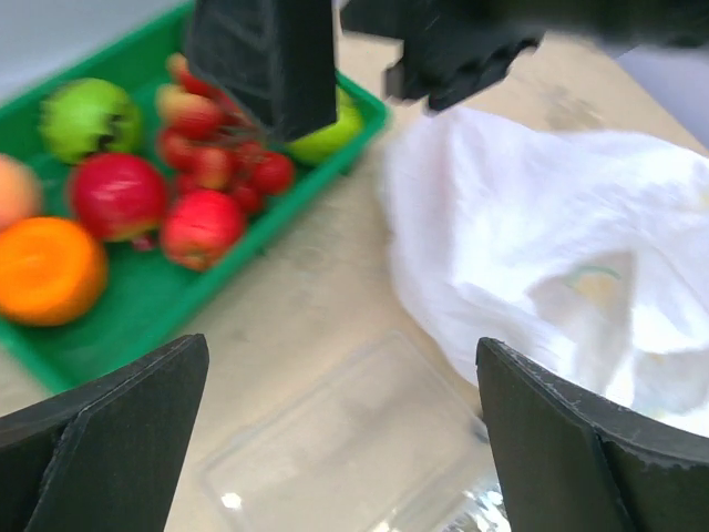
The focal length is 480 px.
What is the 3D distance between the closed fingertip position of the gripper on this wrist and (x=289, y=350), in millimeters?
272

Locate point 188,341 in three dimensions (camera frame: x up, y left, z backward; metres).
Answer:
(-0.021, 0.047, -0.135)

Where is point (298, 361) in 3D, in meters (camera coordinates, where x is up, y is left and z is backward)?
(-0.082, 0.048, -0.408)

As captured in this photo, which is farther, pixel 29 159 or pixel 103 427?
pixel 29 159

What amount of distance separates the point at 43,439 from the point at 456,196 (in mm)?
294

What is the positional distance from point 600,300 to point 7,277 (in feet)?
1.695

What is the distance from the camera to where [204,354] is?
14.7 centimetres

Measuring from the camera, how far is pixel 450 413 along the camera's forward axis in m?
0.408

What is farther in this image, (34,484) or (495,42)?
(495,42)

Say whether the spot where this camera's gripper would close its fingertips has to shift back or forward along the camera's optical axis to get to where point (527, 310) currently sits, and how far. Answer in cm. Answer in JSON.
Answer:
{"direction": "forward", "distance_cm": 14.4}

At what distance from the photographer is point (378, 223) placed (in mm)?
482

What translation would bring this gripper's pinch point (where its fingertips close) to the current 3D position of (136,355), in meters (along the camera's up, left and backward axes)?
(-0.037, 0.148, -0.187)

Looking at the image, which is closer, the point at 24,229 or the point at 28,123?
the point at 24,229

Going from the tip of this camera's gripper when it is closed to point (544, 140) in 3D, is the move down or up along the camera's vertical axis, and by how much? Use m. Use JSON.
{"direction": "up", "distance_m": 0.113}

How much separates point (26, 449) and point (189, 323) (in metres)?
0.351

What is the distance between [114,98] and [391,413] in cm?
35.5

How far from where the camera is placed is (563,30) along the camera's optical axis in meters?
0.115

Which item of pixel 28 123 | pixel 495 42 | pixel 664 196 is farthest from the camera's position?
pixel 28 123

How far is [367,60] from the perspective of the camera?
58.1 centimetres

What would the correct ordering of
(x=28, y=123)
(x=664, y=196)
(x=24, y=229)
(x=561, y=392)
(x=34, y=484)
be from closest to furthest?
(x=34, y=484), (x=561, y=392), (x=664, y=196), (x=24, y=229), (x=28, y=123)

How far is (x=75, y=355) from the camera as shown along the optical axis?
0.379 meters

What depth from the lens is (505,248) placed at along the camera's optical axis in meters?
0.298

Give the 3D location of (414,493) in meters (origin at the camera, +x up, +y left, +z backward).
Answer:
(-0.182, -0.048, -0.376)

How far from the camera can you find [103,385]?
10.0cm

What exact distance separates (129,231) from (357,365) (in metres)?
0.218

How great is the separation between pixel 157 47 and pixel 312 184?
8.97 inches

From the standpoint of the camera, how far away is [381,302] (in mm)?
444
